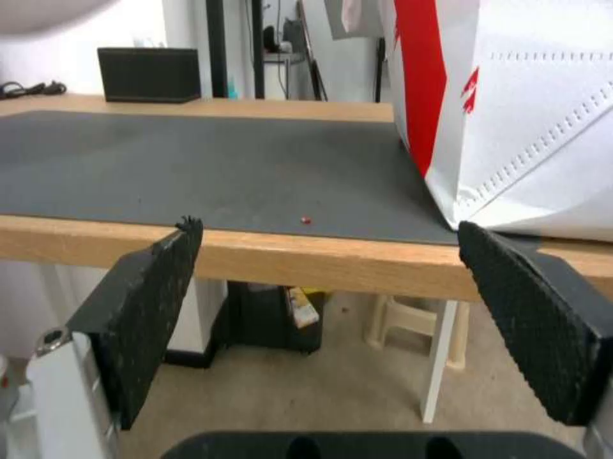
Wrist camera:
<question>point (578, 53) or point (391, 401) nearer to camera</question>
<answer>Point (578, 53) is closer.</answer>
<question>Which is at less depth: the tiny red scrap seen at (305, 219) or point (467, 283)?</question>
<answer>The nearer one is point (467, 283).</answer>
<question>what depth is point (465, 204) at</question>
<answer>That's 245 millimeters.</answer>
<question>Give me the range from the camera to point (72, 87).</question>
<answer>Around 896 millimeters.</answer>
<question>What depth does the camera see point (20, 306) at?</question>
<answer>Maybe 1116 millimeters.</answer>
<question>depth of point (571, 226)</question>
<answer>Estimated at 235 millimeters.</answer>
